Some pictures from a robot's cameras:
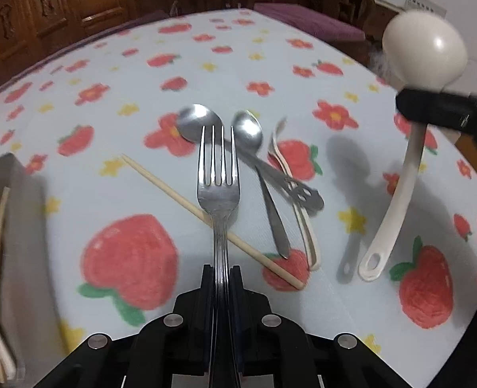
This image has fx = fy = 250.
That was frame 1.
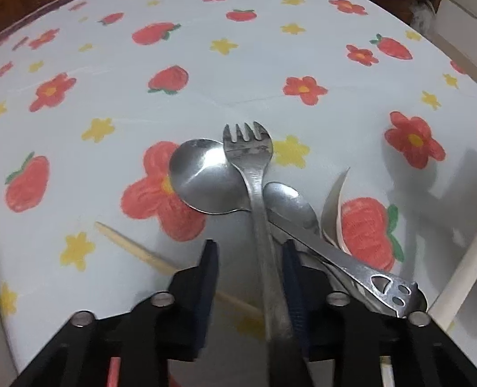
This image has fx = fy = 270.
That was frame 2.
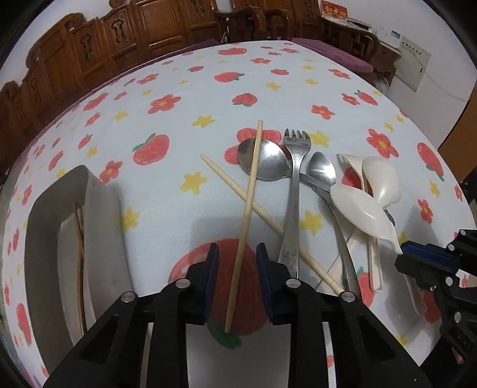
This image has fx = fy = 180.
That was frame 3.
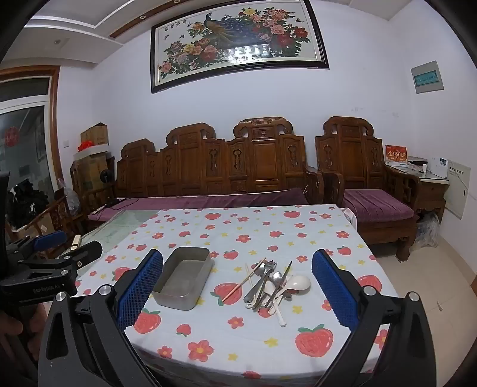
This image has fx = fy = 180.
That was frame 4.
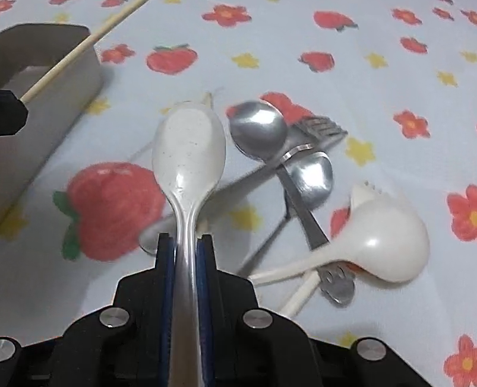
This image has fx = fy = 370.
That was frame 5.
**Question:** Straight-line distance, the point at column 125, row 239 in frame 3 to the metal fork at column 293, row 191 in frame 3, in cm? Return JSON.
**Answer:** {"result_cm": 15.8}

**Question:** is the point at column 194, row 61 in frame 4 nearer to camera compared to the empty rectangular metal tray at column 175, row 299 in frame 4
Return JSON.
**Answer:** {"result": false}

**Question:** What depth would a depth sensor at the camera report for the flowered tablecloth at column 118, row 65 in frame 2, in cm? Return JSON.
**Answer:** {"result_cm": 22.2}

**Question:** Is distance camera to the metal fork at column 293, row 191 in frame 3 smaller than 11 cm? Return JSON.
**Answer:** {"result": false}

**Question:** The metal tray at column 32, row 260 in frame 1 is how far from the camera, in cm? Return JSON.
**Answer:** {"result_cm": 12.8}

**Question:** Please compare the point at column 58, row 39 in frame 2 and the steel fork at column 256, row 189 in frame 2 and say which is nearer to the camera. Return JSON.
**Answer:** {"result": "steel fork at column 256, row 189 in frame 2"}

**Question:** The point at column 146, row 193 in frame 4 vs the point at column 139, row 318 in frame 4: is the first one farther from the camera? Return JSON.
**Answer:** {"result": true}

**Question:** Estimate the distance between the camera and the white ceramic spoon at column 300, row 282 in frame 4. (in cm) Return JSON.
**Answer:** {"result_cm": 39.4}

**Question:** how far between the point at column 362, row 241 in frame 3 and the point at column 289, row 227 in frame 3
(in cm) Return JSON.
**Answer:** {"result_cm": 7.2}

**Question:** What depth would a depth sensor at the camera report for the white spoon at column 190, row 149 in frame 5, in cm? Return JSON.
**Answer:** {"result_cm": 14.3}

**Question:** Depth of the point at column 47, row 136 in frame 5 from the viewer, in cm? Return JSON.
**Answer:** {"result_cm": 24.9}

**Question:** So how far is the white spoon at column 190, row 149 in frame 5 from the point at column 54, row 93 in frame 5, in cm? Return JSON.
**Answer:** {"result_cm": 16.4}

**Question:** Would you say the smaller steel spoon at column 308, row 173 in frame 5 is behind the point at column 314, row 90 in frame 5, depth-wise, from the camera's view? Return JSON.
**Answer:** {"result": false}

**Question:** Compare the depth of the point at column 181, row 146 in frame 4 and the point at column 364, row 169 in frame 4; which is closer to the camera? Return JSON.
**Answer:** {"result": "point at column 364, row 169 in frame 4"}

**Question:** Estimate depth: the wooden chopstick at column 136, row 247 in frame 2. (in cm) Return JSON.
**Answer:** {"result_cm": 14.4}

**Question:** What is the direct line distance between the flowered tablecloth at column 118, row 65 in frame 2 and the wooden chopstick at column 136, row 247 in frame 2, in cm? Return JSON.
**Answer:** {"result_cm": 18.0}

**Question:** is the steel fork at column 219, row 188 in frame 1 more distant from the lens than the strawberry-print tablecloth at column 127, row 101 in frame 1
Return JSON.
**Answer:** {"result": false}

